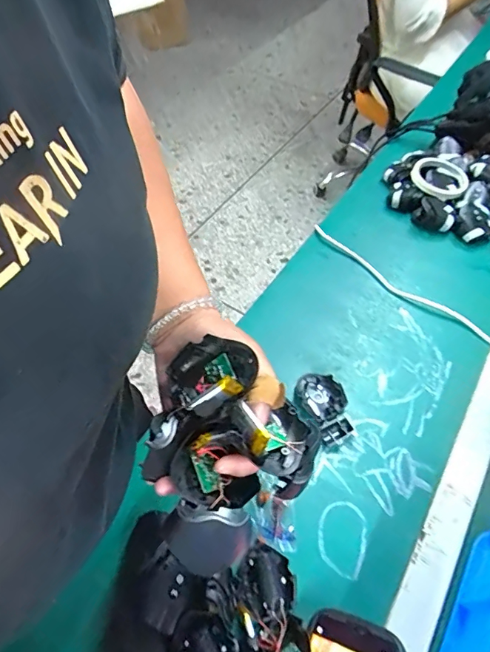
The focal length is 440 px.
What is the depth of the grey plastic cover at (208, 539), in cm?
27.3
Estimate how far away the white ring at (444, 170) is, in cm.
73.4
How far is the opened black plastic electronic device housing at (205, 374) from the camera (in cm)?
28.7
